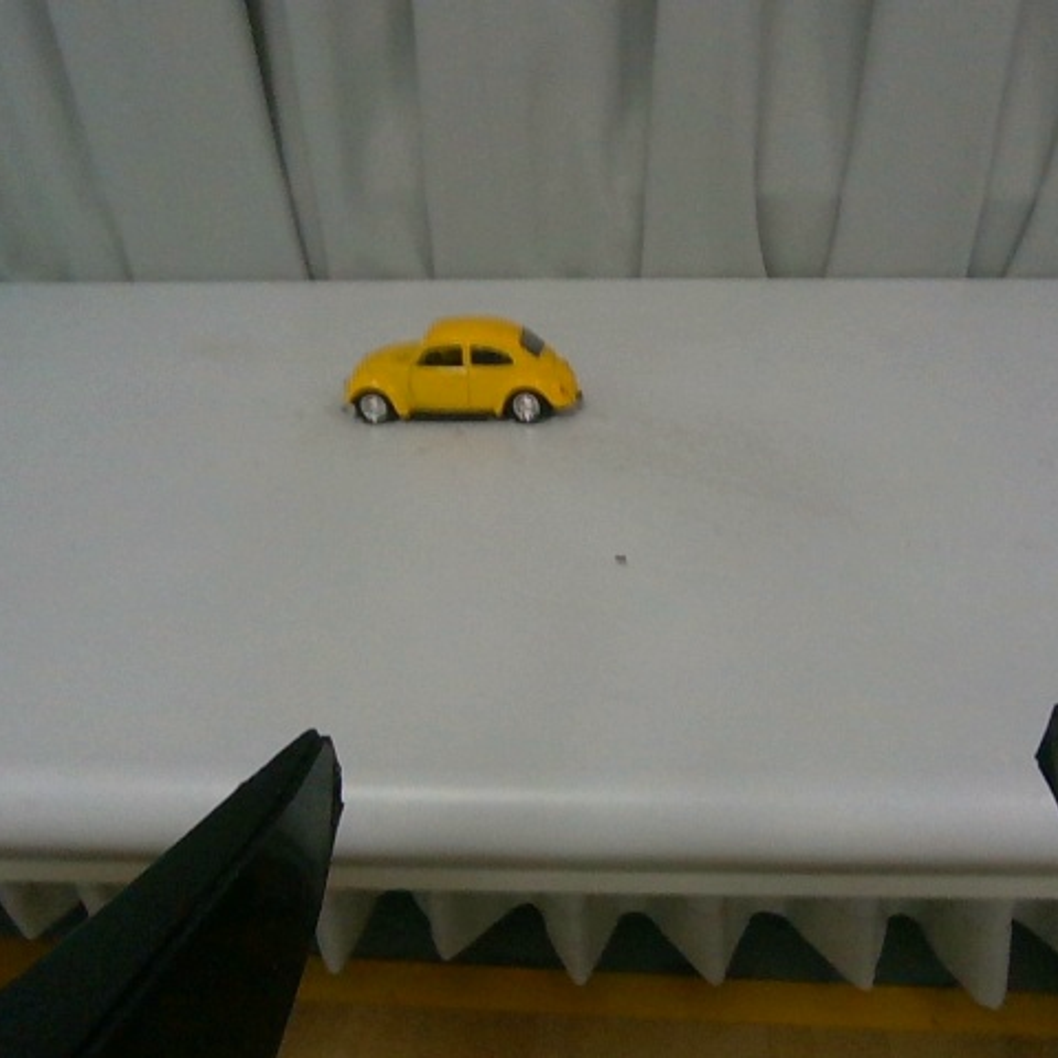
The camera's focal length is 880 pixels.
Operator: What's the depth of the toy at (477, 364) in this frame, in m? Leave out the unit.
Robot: 0.474
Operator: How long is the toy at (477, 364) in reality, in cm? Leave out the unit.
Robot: 11.9
